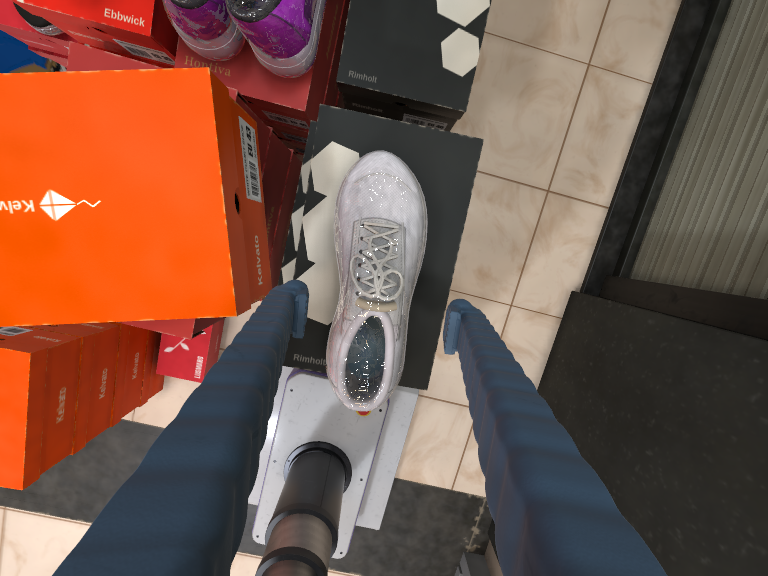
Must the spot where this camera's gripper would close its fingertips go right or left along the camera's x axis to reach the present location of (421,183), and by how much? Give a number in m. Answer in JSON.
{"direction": "right", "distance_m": 0.056}

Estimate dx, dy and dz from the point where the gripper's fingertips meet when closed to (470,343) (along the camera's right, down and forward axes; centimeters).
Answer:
(6.1, 0.9, -10.1)

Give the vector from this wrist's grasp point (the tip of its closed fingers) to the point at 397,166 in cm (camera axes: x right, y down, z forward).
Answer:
(2.2, -16.6, 6.7)

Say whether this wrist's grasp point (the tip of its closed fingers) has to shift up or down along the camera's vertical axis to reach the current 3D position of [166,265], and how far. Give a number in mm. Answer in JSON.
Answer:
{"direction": "up", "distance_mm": 46}

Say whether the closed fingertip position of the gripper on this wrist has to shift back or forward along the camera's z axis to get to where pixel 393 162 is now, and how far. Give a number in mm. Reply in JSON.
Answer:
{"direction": "forward", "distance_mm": 66}

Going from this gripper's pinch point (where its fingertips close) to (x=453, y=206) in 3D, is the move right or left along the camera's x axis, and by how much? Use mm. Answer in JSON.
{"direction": "right", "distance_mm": 100}

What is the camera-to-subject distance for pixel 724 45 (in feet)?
3.034

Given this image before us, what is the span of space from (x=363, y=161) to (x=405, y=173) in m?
0.051

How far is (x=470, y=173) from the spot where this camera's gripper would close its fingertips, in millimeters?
245

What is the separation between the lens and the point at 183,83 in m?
0.274

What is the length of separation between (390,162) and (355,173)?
42 mm

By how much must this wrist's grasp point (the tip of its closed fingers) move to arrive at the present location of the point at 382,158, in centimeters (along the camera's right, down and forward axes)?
(0.5, -17.5, 6.6)

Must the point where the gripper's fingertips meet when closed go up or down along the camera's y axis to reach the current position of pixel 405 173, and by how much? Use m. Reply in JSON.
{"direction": "up", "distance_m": 0.159}

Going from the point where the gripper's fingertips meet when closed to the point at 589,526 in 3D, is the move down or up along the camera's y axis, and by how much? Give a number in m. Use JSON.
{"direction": "down", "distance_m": 0.024}

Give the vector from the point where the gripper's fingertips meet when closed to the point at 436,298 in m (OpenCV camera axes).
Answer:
(0.080, -0.011, 0.143)

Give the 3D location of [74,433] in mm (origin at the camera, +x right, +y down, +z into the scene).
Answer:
(-759, 357, 783)

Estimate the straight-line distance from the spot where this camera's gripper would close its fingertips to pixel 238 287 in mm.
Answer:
138

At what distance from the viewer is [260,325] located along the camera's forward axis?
0.174 metres

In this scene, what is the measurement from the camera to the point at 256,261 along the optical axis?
1.219ft
